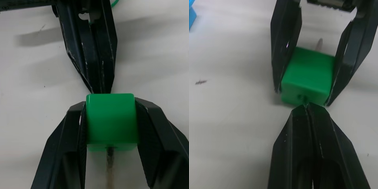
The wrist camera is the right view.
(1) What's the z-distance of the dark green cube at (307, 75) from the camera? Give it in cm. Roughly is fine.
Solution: Depth: 9 cm.
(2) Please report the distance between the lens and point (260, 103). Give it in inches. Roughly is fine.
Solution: Roughly 4 in from the viewpoint.
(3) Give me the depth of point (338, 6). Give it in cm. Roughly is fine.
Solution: Point (338, 6) sits about 11 cm away.
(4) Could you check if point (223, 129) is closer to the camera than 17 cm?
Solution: Yes
